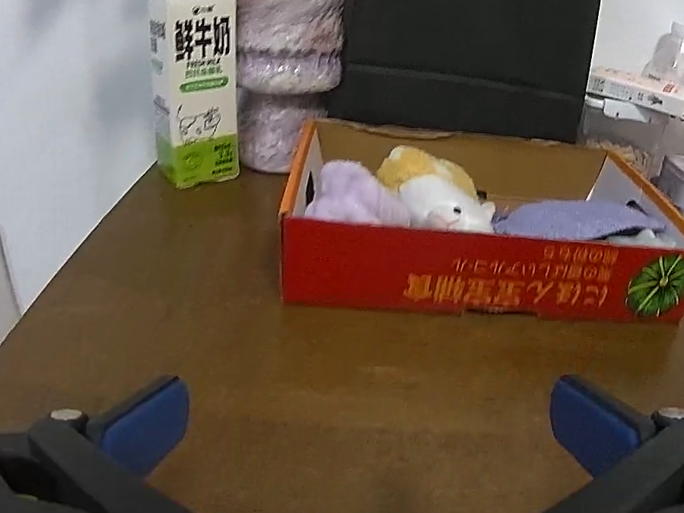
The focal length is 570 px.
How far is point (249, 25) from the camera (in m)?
0.52
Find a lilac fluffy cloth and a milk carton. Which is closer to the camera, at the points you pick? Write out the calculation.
Lilac fluffy cloth: pixel (349, 191), depth ≈ 37.6 cm
Milk carton: pixel (192, 2), depth ≈ 47.8 cm
Compare the depths: 37.6 < 47.8
Closer: lilac fluffy cloth
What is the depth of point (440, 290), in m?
0.39
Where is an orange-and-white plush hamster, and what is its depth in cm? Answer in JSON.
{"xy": [438, 191], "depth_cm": 41.7}
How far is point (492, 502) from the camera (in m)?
0.26
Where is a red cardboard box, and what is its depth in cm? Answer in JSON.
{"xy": [370, 266], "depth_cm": 38.0}
